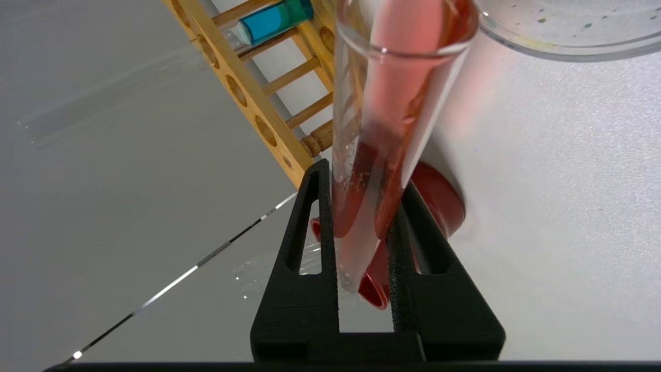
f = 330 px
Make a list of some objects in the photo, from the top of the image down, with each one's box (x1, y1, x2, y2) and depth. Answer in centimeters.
- vial with blue liquid: [221, 0, 313, 53]; 20.3 cm
- red mug: [310, 162, 465, 310]; 23.1 cm

